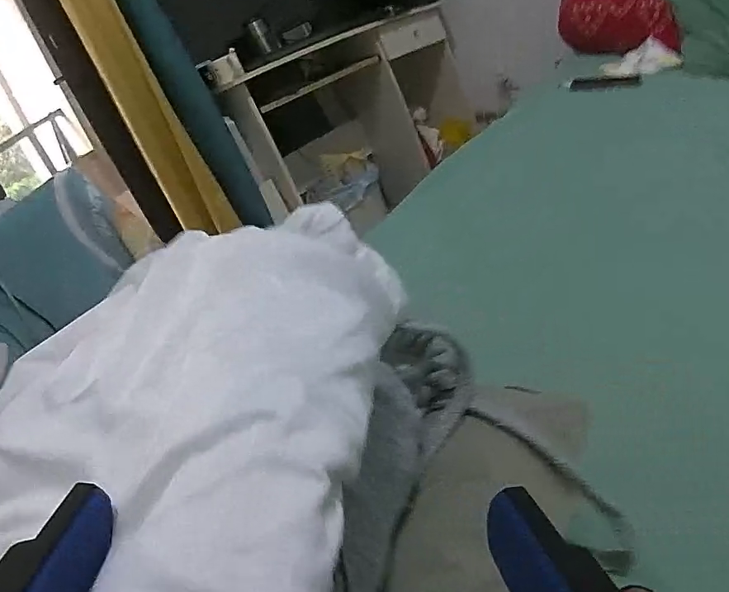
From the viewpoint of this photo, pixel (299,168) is 5.1 ft away.
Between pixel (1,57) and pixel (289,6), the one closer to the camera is pixel (289,6).
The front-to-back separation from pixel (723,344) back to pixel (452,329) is 0.4 ft.
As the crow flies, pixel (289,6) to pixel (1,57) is 6.4 ft.
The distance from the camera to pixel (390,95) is 5.0 ft.
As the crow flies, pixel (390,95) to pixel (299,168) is 1.2 ft.
